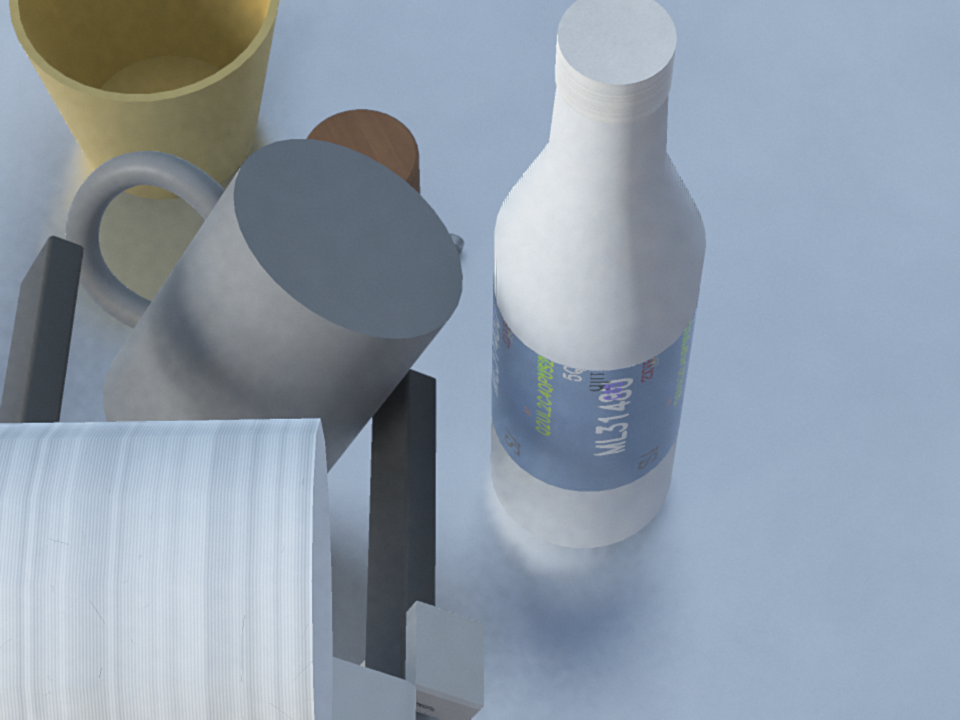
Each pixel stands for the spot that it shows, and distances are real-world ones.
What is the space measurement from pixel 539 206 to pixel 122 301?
14.3 cm

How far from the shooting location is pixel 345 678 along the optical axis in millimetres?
636

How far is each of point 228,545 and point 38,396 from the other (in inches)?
10.26

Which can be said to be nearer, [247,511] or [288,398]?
[247,511]

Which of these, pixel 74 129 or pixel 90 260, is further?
pixel 74 129

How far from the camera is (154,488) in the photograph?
1.377ft

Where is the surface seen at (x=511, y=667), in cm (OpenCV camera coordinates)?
(1.0, 9.7, 79.8)

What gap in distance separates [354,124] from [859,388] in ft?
0.628

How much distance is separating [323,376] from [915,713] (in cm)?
22.7

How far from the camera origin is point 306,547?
414mm

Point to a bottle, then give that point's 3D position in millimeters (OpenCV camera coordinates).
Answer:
(595, 290), at (32, -19, 691)

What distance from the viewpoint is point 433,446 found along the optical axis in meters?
0.727

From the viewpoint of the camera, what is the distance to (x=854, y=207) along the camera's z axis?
88.7 cm

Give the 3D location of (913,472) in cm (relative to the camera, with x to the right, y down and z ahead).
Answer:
(14.3, 3.7, 83.4)

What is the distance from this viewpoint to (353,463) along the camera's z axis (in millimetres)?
835

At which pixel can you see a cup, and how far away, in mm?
(151,64), 912 mm

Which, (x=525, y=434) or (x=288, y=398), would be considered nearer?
(x=288, y=398)

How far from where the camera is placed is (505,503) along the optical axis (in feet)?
2.697

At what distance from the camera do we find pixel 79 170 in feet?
2.930
